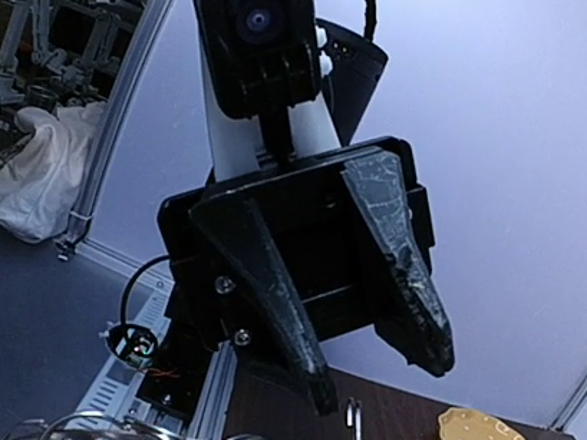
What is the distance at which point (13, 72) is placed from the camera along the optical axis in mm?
1143

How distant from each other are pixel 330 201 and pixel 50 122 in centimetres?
66.5

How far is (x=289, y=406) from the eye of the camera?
61.9 centimetres

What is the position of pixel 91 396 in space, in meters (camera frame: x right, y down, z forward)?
(-0.224, 0.191, 0.480)

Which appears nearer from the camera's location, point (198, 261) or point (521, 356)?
point (198, 261)

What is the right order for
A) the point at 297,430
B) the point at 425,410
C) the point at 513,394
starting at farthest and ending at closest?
the point at 513,394 > the point at 425,410 > the point at 297,430

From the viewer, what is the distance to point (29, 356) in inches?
19.04

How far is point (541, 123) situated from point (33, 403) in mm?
811

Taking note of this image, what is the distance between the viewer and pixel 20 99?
3.740 feet

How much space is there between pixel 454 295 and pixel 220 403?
17.65 inches

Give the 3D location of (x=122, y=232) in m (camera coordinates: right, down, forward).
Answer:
(-0.285, 0.022, 0.780)

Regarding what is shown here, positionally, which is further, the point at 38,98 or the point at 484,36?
the point at 38,98

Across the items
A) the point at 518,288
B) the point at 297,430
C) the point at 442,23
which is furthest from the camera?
the point at 518,288

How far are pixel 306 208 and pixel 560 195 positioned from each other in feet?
2.412

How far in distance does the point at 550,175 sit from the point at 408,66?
1.012ft

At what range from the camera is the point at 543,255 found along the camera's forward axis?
30.77 inches

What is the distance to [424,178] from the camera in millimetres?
748

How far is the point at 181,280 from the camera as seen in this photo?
184 mm

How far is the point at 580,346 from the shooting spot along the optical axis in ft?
2.734

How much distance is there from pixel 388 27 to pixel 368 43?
49.9cm

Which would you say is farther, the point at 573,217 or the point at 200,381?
the point at 573,217

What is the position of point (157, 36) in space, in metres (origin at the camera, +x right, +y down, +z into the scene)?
(-0.214, -0.277, 0.692)

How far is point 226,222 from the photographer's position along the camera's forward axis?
0.148 meters
